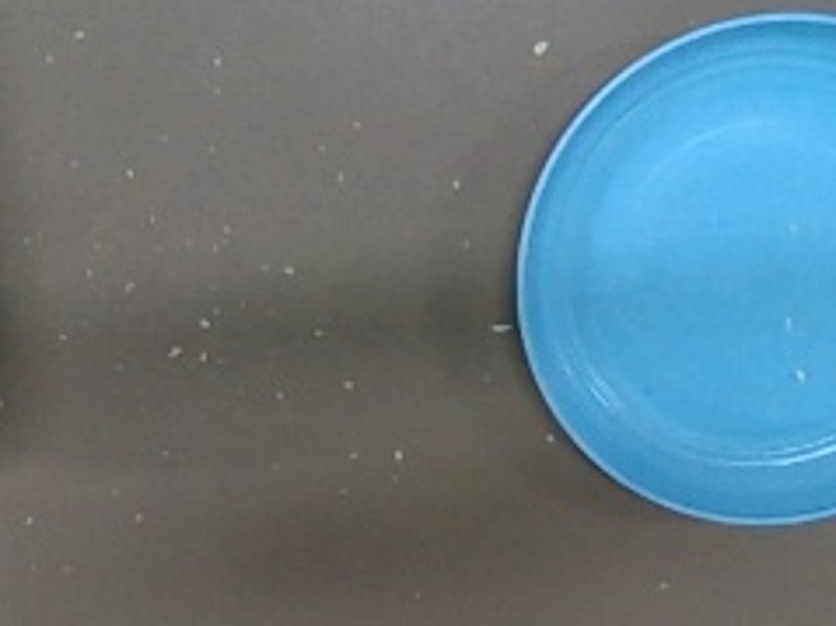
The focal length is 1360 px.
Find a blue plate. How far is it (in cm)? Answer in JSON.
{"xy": [778, 260], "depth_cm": 53.5}
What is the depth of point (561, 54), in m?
0.523
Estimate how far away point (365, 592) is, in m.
0.580
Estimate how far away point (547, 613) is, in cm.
58.1
